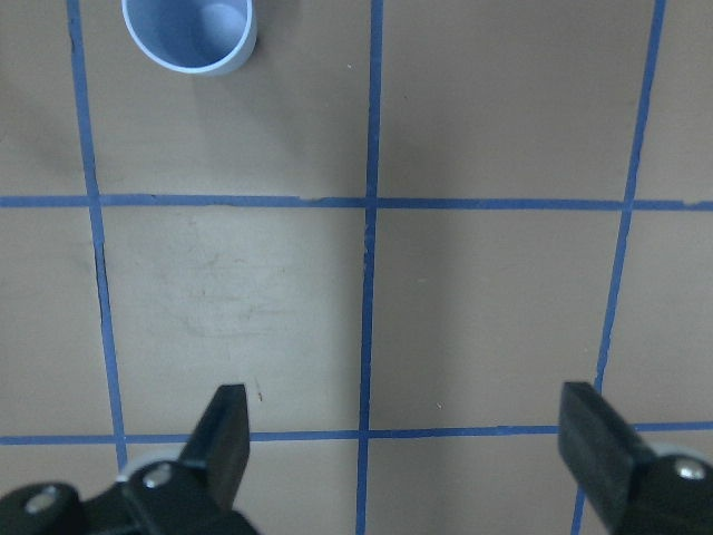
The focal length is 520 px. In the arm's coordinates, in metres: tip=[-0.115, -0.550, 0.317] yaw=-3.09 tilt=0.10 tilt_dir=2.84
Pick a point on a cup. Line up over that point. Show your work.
Cup: pixel (204, 38)
Where the gripper would land: (353, 225)
Offset right in the picture ≈ -0.117 m
Offset up in the picture ≈ 0.155 m
Picture right, in the arm's axes = (cos(yaw), sin(yaw)) = (cos(-3.09), sin(-3.09)) = (-0.999, -0.052)
Picture up, in the arm's axes = (-sin(yaw), cos(yaw)) = (0.052, -0.999)
Move = offset right × picture right + offset up × picture up = -0.117 × (-0.999, -0.052) + 0.155 × (0.052, -0.999) = (0.125, -0.149) m
New position = tip + move = (-0.115, -0.550) + (0.125, -0.149) = (0.010, -0.699) m
Distance to move = √(0.125² + (-0.149)²) = 0.194 m
Lined up before the move (within 0.02 m)? 0.194 ≥ 0.02, so no
